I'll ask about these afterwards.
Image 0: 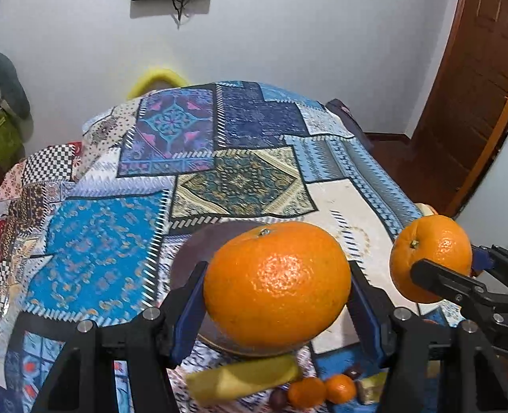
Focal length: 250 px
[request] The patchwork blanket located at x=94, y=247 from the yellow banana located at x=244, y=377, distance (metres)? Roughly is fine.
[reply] 0.27 m
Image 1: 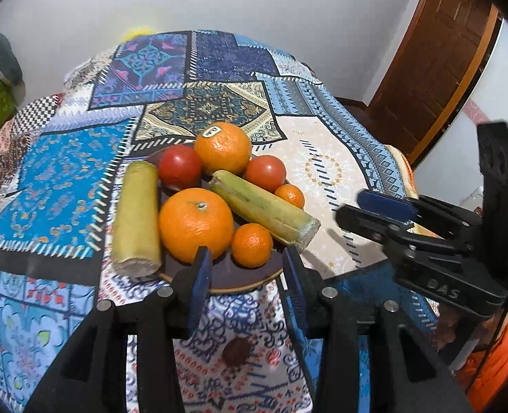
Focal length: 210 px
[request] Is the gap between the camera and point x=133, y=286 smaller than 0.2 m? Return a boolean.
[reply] true
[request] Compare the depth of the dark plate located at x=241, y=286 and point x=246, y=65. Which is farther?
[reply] point x=246, y=65
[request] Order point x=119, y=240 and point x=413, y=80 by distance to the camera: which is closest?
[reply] point x=119, y=240
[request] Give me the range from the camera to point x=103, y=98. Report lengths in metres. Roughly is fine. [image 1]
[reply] 0.30 m
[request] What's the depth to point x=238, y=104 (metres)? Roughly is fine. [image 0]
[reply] 0.58 m
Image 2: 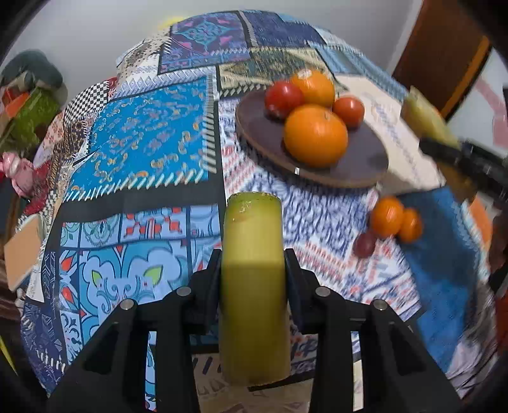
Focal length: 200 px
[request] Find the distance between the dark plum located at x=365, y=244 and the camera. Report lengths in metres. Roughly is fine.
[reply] 0.14 m
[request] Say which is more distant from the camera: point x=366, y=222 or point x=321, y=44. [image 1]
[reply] point x=321, y=44
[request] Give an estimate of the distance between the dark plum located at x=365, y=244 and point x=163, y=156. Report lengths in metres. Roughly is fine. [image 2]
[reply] 0.21 m
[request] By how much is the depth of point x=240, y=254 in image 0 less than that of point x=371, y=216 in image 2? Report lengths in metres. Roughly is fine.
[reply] 0.07 m
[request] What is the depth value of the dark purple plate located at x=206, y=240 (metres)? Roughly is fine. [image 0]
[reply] 0.32 m
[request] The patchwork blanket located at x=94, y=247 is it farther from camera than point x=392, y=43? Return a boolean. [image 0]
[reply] false
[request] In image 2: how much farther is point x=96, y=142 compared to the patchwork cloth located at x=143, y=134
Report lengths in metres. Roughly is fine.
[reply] 0.05 m
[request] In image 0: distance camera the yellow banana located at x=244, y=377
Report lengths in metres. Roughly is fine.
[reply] 0.18 m
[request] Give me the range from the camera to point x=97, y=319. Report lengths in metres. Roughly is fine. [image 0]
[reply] 0.22 m
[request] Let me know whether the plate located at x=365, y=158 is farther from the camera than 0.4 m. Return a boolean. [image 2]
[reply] false
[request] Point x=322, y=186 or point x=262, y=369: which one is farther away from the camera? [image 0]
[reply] point x=322, y=186
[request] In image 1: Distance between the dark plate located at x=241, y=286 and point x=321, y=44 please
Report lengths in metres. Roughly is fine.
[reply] 1.75 m
